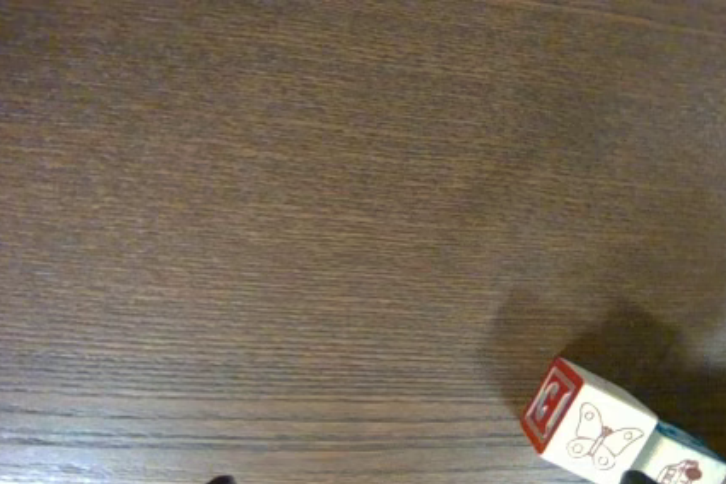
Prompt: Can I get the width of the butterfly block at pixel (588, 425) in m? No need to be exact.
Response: I'd say 0.04 meters.

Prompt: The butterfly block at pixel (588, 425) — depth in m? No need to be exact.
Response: The depth is 0.18 meters.

